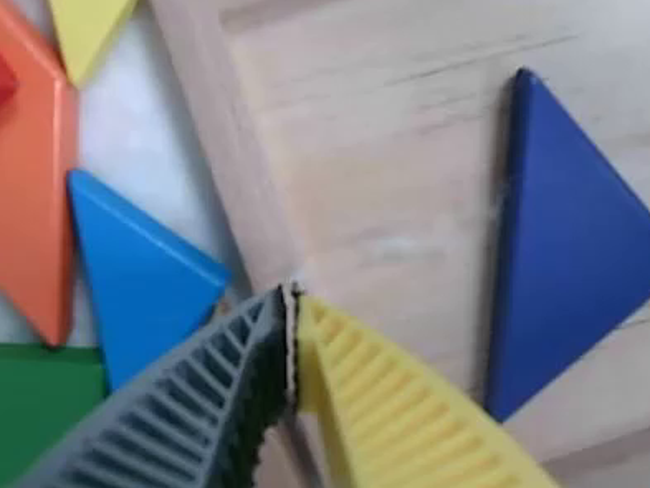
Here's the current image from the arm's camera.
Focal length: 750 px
From the look of it, the spot at (331, 202) is 141 mm from the camera.
The spot at (278, 205) sits 140 mm from the camera.
From the look of it, the spot at (121, 80) is 134 mm from the camera.
The depth of the spot at (558, 480) is 153 mm.
Along the camera's viewing axis, the spot at (354, 306) is 145 mm out.
The spot at (55, 71) has a depth from the camera of 125 mm.
Straight-line distance, the spot at (47, 409) to the spot at (121, 80): 62 mm.
In this image, the depth of the spot at (47, 409) is roughly 141 mm.
